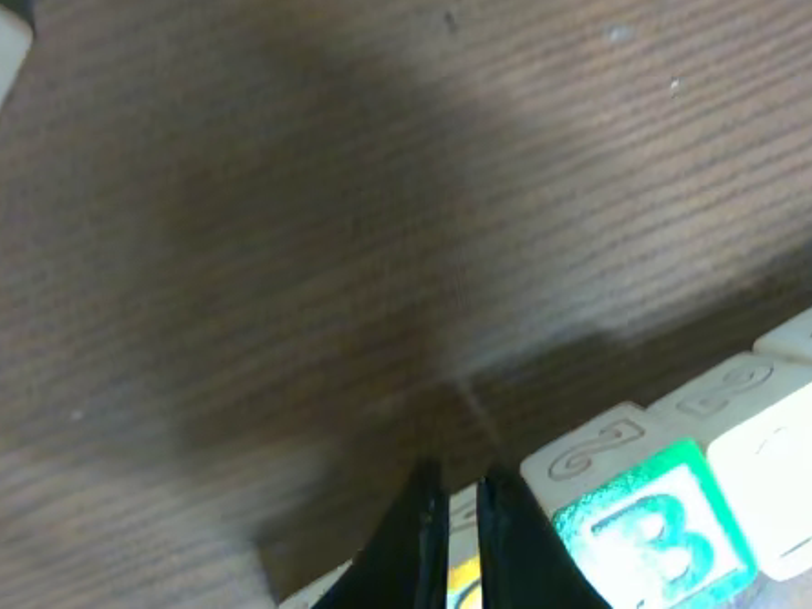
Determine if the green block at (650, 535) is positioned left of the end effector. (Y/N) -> N
